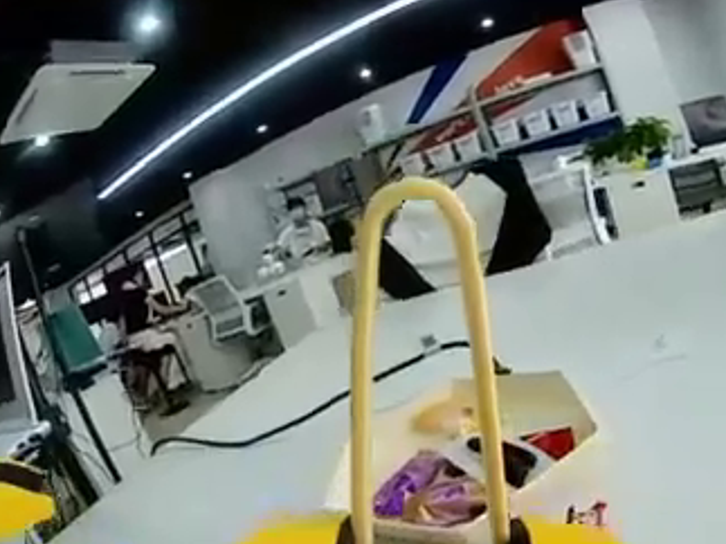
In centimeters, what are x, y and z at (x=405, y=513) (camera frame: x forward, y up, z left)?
(28.4, -16.0, -2.5)

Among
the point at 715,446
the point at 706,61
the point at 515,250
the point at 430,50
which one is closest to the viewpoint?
the point at 715,446

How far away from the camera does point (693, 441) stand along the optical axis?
24.1 centimetres

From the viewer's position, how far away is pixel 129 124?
163.29 inches

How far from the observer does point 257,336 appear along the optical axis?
3903 millimetres

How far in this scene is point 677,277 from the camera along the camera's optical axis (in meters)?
0.544

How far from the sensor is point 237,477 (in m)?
0.479

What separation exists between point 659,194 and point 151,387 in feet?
14.727

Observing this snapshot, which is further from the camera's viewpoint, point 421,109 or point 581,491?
point 421,109

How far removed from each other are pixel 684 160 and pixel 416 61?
3.480m

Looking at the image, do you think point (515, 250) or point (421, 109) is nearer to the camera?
point (515, 250)

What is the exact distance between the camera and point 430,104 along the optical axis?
5.045 m

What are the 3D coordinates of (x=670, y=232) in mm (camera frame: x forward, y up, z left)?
(790, 88, -601)

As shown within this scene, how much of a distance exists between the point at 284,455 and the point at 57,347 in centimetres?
155.9

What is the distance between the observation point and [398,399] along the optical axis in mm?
536

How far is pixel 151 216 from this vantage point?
5474 millimetres

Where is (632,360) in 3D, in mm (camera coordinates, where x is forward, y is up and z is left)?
(392, -83, -255)

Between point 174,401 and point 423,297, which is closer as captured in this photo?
point 423,297

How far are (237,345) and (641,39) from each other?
491.2cm

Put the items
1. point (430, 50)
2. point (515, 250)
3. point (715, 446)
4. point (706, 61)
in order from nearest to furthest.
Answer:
1. point (715, 446)
2. point (515, 250)
3. point (706, 61)
4. point (430, 50)

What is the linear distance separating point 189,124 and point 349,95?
1863 millimetres

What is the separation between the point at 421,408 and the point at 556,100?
478.1 centimetres

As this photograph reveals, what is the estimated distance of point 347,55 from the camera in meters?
4.568
